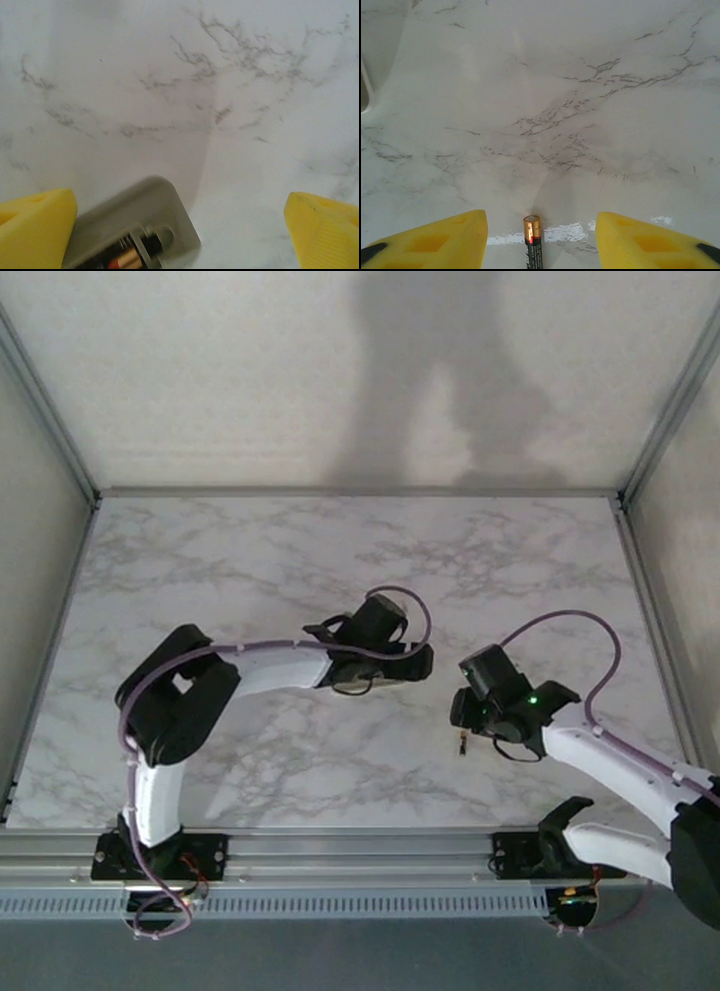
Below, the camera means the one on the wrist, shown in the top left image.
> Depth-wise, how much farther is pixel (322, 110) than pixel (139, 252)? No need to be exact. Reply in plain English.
Roughly 3 inches.
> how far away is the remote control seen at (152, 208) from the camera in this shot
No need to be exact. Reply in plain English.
Roughly 4 inches.
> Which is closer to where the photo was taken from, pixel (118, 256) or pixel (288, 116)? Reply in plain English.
Pixel (118, 256), by the look of it.
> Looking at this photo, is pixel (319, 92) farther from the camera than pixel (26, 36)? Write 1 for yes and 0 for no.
1
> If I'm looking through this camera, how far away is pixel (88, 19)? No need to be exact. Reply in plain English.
Looks like 4 inches.
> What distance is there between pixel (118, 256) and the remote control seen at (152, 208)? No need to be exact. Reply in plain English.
1 inch or so.
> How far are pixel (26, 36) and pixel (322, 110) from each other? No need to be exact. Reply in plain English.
~8 inches
